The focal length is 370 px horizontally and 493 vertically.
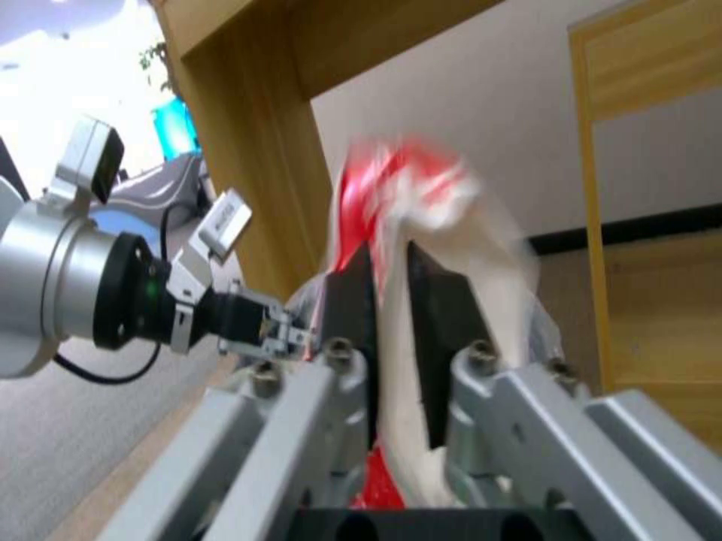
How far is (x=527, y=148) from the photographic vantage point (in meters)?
1.102

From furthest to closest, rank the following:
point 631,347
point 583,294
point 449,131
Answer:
point 449,131
point 583,294
point 631,347

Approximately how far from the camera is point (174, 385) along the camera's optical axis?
1404 millimetres

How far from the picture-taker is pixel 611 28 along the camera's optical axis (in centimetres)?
42.7

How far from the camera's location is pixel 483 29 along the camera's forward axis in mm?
1052

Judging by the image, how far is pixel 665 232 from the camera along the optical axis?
100.9 cm

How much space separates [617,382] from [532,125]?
69.8 centimetres

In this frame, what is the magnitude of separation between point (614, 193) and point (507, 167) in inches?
11.76

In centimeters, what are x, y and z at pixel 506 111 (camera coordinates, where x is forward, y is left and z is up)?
(109.1, -43.7, 35.9)

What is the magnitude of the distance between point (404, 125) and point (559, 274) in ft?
1.964

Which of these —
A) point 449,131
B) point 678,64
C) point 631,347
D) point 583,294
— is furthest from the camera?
point 449,131

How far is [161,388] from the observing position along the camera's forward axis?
1363mm

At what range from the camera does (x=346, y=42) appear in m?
0.942

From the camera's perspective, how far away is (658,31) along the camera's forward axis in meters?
0.411

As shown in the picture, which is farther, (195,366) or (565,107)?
(195,366)

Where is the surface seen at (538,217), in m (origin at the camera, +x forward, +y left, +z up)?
(1.157, -0.566, 0.128)

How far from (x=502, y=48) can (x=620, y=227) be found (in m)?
0.521

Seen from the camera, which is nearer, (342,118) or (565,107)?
(565,107)

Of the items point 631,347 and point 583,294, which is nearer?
point 631,347

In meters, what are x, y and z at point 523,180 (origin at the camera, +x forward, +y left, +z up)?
(1.138, -0.507, 0.212)

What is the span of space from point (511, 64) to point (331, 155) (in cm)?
66.1

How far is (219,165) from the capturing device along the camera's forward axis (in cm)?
78.0

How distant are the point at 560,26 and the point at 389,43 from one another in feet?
1.565
